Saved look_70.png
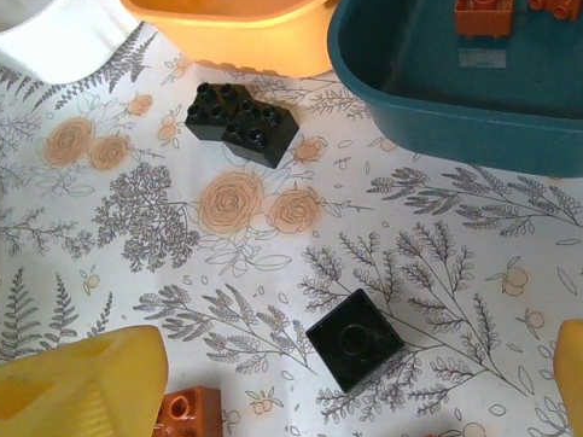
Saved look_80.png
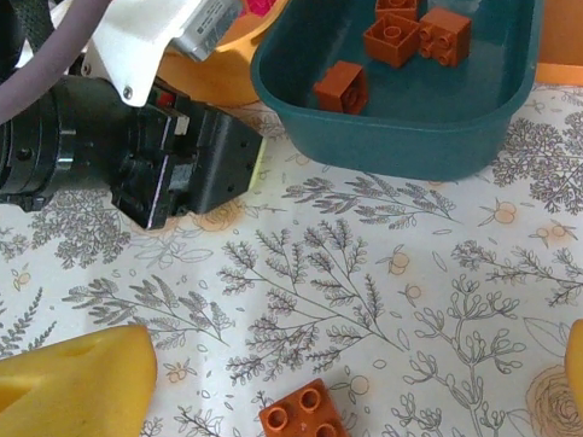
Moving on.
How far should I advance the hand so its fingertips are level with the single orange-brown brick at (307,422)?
69 millimetres.

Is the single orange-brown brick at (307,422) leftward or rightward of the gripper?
Left.

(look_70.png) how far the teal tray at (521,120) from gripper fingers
122 millimetres.

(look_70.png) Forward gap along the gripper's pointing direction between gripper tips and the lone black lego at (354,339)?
81 millimetres.

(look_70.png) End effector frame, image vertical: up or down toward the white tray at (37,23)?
Up.

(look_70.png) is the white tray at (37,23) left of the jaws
Yes.

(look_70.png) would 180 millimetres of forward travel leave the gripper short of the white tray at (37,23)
Yes.

